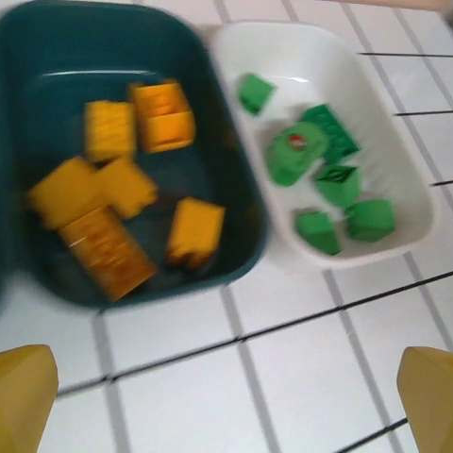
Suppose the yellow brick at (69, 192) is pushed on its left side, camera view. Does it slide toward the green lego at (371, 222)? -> yes
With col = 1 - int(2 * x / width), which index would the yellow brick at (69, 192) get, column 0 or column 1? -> column 1
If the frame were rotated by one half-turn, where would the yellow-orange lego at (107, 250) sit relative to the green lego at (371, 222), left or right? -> right
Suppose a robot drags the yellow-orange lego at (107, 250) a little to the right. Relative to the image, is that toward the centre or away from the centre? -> toward the centre
